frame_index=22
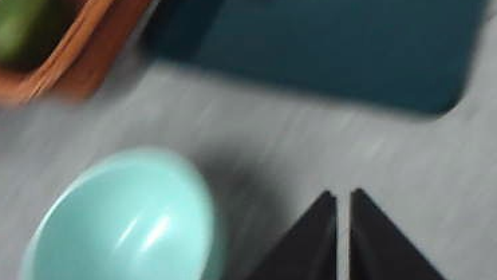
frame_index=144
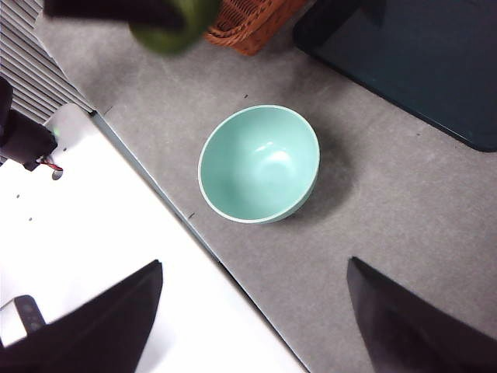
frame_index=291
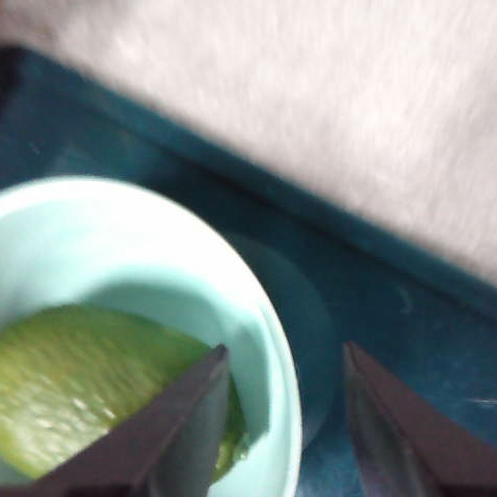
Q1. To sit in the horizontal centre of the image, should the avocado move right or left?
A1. right

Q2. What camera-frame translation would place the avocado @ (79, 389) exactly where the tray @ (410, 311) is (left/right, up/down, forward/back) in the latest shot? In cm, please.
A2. right by 9.8 cm, up by 1.5 cm, forward by 3.8 cm

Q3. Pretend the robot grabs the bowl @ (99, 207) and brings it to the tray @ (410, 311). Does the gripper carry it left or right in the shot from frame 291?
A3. right

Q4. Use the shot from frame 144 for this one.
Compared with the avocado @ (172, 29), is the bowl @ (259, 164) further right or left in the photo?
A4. right

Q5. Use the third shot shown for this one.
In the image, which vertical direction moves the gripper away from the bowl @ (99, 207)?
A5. down

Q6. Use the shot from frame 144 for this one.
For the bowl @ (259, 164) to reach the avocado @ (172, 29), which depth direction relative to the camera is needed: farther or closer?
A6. closer

